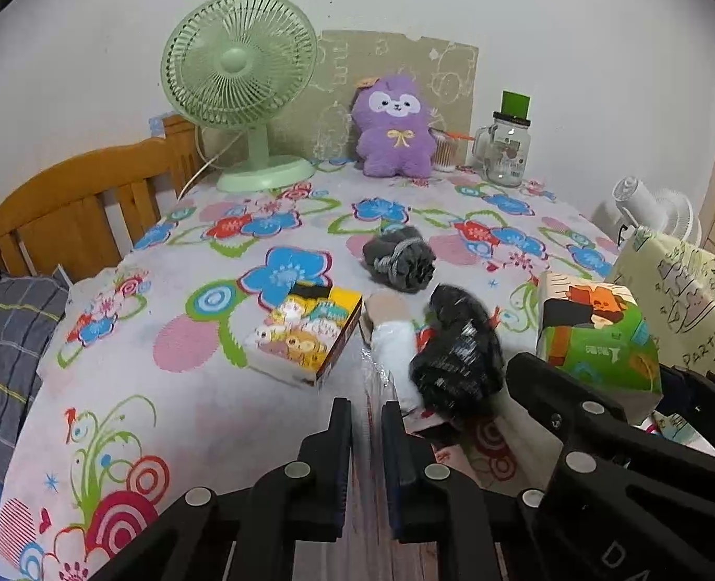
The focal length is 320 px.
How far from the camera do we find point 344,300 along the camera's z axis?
213mm

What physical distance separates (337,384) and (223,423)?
74mm

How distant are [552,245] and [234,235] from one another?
0.39 metres

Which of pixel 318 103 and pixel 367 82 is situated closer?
pixel 367 82

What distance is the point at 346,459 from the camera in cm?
8.1

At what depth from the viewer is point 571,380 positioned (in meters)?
0.08

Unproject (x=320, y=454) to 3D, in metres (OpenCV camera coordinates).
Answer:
(-0.011, 0.046, 0.082)

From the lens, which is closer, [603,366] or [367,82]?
[603,366]

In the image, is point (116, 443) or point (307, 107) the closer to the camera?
point (116, 443)

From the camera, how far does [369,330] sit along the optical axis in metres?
0.21

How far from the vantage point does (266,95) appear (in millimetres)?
370

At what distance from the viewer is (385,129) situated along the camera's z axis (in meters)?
0.50

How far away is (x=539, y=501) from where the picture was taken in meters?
0.06

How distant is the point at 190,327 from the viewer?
226mm

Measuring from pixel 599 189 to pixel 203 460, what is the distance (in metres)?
1.02

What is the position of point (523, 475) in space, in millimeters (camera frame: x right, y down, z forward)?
(91, 98, 135)

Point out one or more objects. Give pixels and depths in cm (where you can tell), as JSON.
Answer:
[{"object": "wooden bedframe", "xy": [78, 212]}, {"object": "flowered tablecloth", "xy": [161, 421], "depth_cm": 15.9}, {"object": "green fan", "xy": [239, 81], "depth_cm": 33.8}, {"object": "purple plush", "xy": [396, 128], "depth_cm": 49.4}, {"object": "glass jar", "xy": [508, 144]}, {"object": "grey rolled sock", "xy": [401, 259], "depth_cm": 24.6}]

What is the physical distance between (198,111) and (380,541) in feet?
1.64
